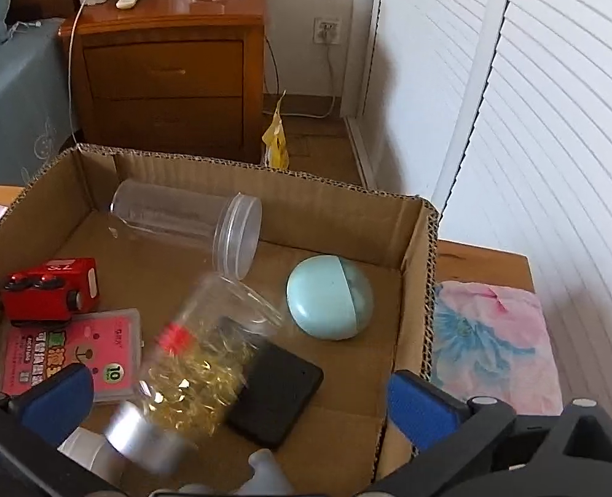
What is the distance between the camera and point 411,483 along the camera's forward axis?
0.203 feet

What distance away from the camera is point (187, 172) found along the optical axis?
0.939 ft

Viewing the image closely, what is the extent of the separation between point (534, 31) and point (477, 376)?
407mm

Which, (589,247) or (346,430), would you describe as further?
(589,247)

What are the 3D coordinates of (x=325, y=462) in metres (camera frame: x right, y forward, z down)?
(0.012, 0.211, 0.106)

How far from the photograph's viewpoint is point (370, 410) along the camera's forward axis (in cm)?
23.6

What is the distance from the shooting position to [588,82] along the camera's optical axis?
0.365 meters

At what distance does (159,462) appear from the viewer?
175mm

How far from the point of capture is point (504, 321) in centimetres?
30.1

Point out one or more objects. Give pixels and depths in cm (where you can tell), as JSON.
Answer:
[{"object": "cardboard box", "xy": [417, 273]}, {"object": "flat black case", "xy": [282, 397], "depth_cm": 22.1}, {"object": "pill bottle", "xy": [195, 371], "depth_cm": 19.5}]

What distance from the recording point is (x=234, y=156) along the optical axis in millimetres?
1166

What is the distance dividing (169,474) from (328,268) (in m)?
0.147

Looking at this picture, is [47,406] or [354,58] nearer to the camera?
[47,406]

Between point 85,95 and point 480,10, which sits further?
point 85,95

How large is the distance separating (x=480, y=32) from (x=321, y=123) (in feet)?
3.128

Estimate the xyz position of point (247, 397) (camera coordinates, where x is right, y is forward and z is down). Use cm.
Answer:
(-2.8, 22.0, 7.4)

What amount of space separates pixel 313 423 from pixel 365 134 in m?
1.242

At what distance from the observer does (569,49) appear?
386mm
